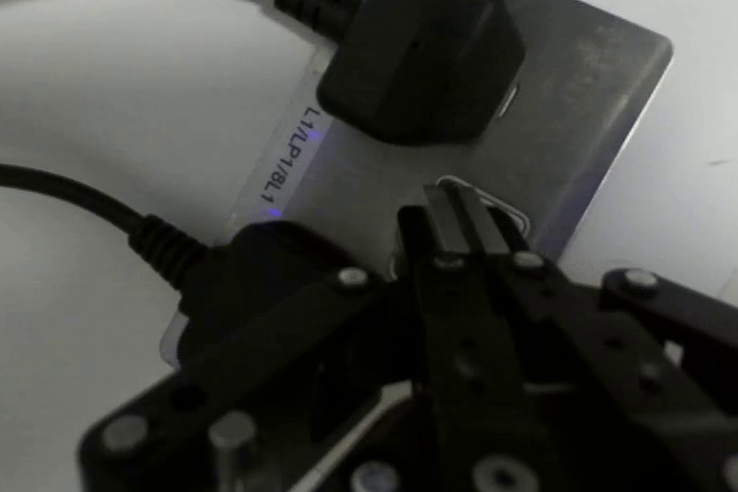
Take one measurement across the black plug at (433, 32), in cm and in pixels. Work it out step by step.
Physical size: about 4.9 cm
Endpoints: (319, 83), (504, 2)
Size in the image = sqrt((504 - 319)^2 + (83 - 2)^2) = 202 px
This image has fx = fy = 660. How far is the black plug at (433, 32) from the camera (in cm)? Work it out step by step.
Distance from the camera = focal length * physical size / size in the image = 660 * 4.9 / 202 = 16.0 cm
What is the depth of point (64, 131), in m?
0.22
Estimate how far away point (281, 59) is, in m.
0.20
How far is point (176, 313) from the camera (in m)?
0.20
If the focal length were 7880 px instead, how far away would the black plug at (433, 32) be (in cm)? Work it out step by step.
Distance from the camera = focal length * physical size / size in the image = 7880 * 4.9 / 202 = 191.1 cm
